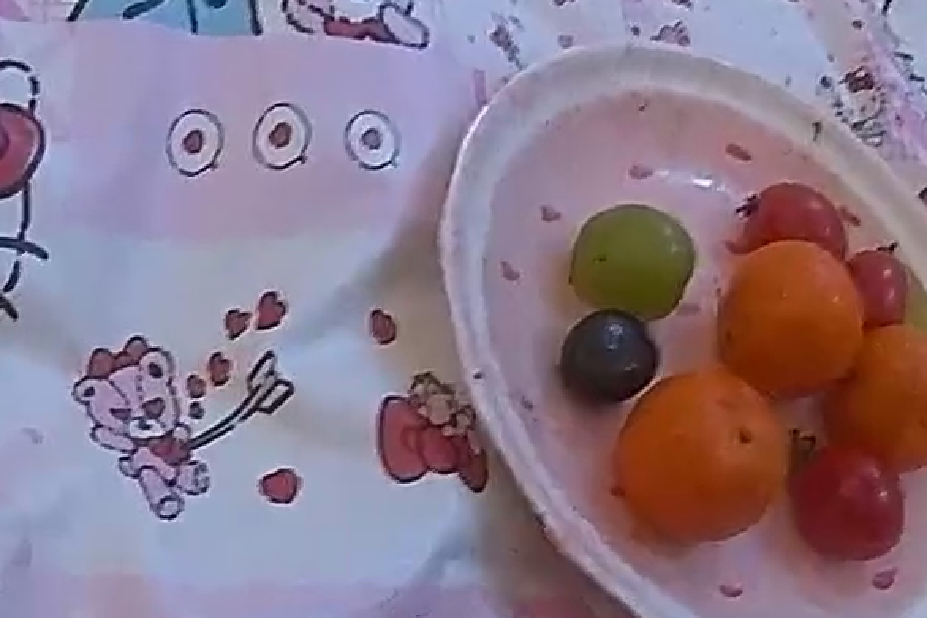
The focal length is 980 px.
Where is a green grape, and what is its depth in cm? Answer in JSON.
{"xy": [631, 256], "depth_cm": 24.6}
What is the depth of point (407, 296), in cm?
23.4
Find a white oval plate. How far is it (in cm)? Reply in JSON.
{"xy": [505, 327], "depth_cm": 24.2}
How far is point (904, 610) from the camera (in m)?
0.23
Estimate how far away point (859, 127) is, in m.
0.30
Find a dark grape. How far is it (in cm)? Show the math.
Pixel: (608, 359)
Edge pixels: (608, 310), (608, 406)
Size in the image = 406 - 310 = 96 px
Actual size ≈ 2.5 cm
Distance = focal length · actual size / size in the image = 980 · 2.5 / 96 = 25.5 cm
